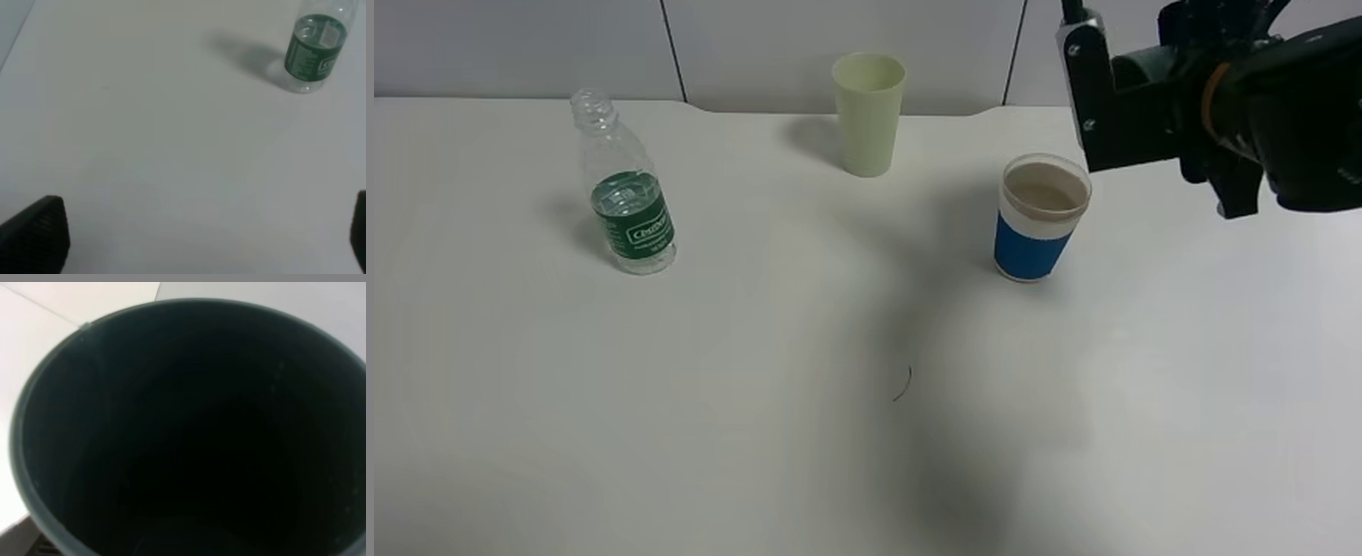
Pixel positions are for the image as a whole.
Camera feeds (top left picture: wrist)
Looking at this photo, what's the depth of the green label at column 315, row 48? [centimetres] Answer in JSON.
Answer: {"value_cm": 38.7}
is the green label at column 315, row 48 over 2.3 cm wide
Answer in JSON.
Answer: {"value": true}
